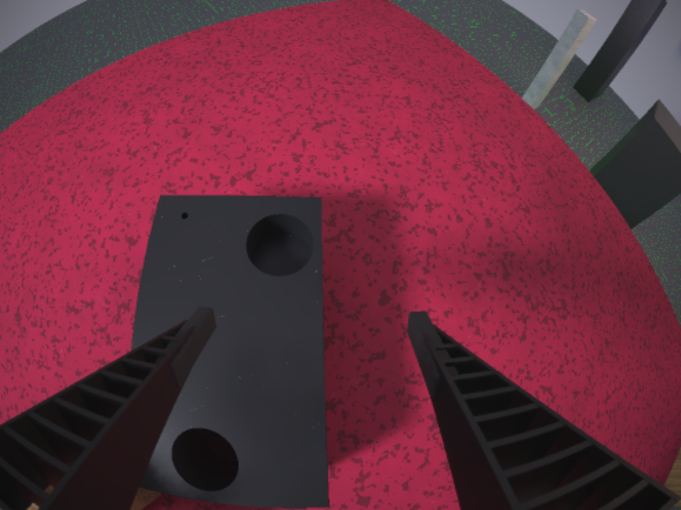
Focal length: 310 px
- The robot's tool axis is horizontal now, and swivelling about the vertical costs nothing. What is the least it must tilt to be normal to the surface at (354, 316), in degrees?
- 90°
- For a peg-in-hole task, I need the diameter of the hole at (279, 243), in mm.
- 42 mm
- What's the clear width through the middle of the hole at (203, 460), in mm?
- 39 mm
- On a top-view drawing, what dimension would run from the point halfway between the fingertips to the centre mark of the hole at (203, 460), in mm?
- 92 mm
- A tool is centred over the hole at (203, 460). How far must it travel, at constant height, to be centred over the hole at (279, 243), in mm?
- 136 mm
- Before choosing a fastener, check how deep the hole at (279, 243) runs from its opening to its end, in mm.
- 24 mm
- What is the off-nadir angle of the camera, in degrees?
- 24°
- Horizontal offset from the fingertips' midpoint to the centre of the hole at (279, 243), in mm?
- 60 mm
